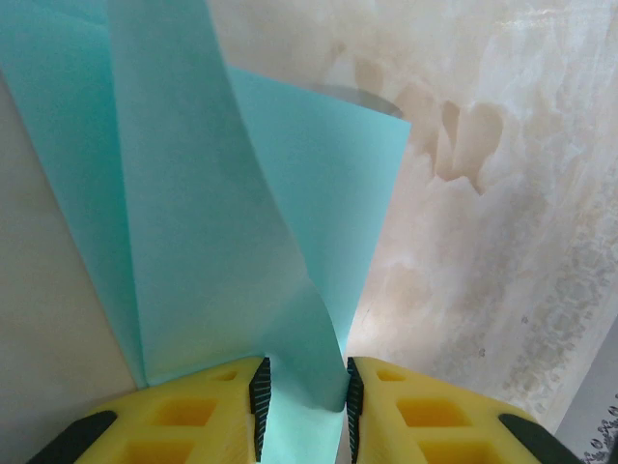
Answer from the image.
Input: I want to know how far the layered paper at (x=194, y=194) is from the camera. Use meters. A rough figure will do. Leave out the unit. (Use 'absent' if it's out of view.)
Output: 0.06
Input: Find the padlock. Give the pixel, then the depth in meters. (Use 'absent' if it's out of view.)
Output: absent
